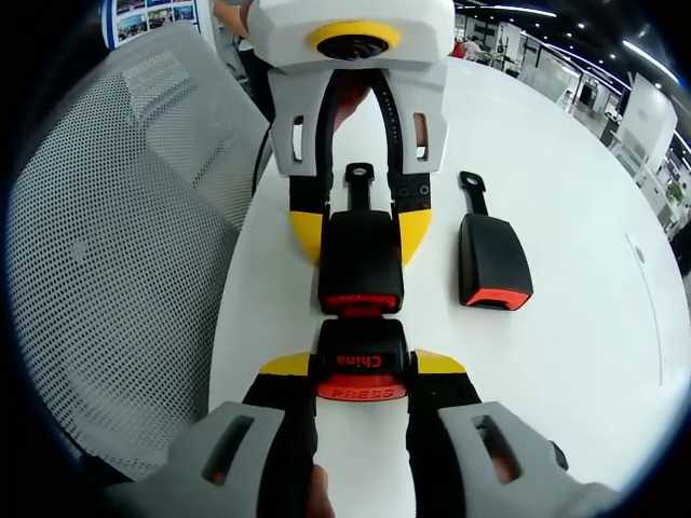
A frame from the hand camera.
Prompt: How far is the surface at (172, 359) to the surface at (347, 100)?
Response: roughly 21.0 cm

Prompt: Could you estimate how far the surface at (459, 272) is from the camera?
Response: roughly 16.1 cm

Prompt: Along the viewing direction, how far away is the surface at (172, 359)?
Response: roughly 11.5 cm

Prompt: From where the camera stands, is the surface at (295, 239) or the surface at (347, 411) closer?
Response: the surface at (347, 411)

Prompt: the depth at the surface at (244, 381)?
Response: roughly 12.4 cm

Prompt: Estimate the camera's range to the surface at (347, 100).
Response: roughly 11.2 cm

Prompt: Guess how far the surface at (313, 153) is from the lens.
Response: roughly 11.2 cm

